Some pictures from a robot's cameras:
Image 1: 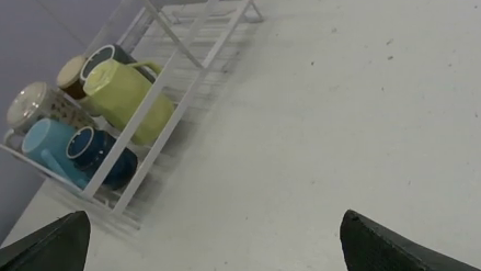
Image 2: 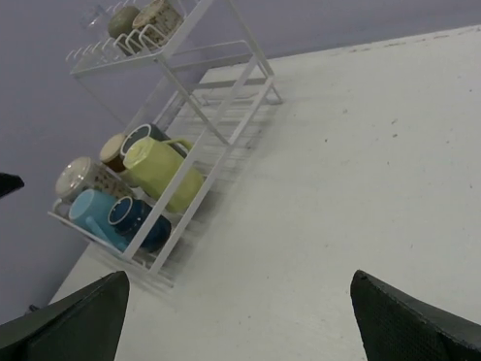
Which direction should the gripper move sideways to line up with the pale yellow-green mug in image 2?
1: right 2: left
2
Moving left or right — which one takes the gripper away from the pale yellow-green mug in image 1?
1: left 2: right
2
